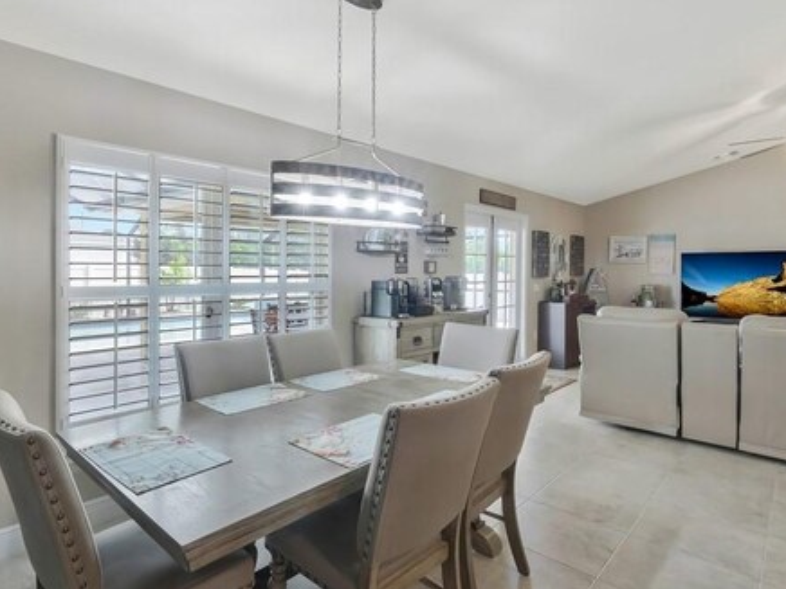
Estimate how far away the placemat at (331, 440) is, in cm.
165.0
